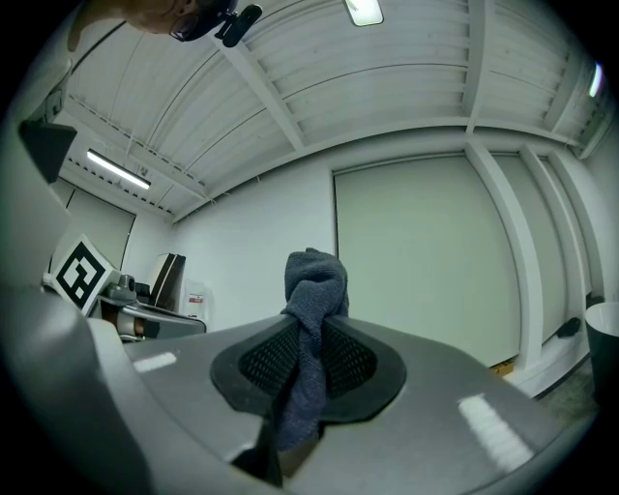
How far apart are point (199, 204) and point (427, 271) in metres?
3.27

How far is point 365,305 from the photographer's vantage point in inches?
39.71

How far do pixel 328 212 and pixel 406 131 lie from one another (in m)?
1.22

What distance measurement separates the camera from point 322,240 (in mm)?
1163

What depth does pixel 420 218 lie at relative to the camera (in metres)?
1.03

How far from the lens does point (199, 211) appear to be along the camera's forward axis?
2.31m

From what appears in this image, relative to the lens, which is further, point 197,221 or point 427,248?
point 197,221

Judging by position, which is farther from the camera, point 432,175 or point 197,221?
point 197,221

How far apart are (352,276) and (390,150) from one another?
126.0cm

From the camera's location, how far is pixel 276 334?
74mm

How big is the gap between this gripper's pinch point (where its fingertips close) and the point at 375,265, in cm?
108.2

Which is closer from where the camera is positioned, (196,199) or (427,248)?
(427,248)

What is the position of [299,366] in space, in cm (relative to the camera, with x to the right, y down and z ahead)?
(-1.1, 9.5, 9.2)

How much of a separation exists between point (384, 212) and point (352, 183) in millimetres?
453

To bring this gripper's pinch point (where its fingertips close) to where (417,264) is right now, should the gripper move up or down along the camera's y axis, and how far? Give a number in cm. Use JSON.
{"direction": "down", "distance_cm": 10.0}

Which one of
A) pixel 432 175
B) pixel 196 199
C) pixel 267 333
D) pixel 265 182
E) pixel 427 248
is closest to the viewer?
pixel 267 333

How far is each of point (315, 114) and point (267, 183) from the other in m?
0.94

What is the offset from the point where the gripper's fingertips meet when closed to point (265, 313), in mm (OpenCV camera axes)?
(-416, 555, 1050)

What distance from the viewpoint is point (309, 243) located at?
1.20 m

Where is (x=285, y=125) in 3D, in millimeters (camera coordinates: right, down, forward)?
(-259, -1090, 1099)

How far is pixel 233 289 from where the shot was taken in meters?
1.38

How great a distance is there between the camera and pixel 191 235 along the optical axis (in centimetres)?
218.5

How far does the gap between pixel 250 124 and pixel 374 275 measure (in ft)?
6.10

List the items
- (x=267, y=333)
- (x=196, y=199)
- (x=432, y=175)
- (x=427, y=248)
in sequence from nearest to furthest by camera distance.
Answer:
(x=267, y=333) < (x=427, y=248) < (x=432, y=175) < (x=196, y=199)

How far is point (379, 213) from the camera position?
46.39 inches

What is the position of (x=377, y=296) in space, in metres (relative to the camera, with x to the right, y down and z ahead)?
(0.472, 0.389, 0.993)

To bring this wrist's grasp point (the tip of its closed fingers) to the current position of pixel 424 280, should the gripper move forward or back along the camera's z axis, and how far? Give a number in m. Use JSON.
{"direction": "forward", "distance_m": 0.787}
